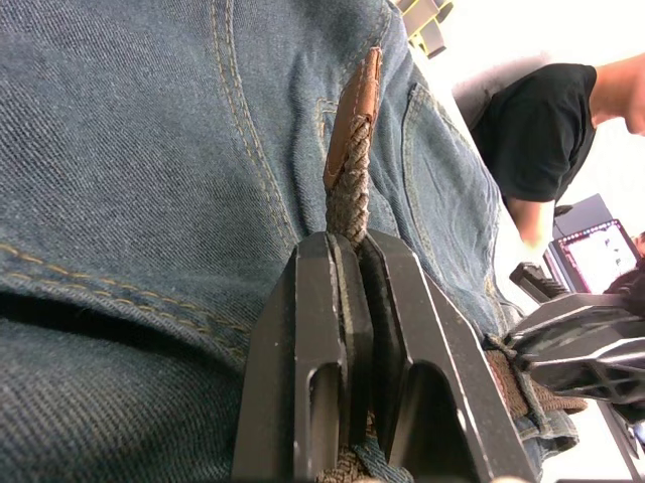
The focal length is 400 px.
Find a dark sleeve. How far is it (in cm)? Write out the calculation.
Position in the image: (536, 131)
Edges: (522, 200), (542, 101)
Size in pixels = √((542 − 522)² + (200 − 101)²) = 101 px
True size ≈ 21.7 cm
Depth = focal length × true size / size in pixels = 400 × 21.7 / 101 = 85.9 cm
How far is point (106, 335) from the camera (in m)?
0.078
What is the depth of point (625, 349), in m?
0.125
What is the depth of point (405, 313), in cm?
6.2
